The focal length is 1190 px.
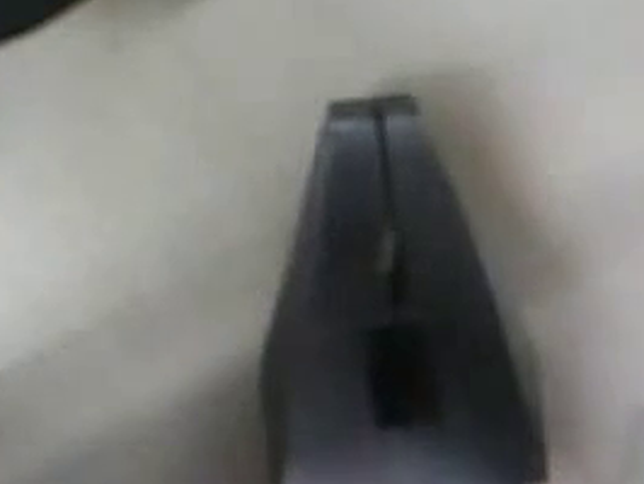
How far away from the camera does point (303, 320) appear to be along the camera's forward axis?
0.106 m

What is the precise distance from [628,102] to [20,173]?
5.4cm

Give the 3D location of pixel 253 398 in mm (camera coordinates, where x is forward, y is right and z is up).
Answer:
(115, -7, -15)

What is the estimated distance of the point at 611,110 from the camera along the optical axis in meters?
0.108

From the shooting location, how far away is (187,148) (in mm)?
105

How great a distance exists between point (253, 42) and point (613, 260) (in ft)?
0.130

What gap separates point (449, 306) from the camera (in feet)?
0.348

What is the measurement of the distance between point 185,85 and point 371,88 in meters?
0.016

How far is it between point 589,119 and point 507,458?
3.2 centimetres

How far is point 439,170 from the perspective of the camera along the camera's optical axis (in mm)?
102

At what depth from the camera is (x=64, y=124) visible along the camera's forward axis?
0.103 m

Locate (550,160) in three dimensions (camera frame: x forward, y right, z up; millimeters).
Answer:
(109, 21, 7)

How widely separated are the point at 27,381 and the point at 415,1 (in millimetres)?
50

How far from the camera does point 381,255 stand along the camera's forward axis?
4.09 inches

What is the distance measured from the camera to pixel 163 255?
4.25 inches

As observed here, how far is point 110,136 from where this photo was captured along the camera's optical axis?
10.4cm

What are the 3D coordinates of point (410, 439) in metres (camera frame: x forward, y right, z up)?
(0.111, 0.008, -0.018)

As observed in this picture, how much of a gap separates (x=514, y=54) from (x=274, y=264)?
2.9 cm
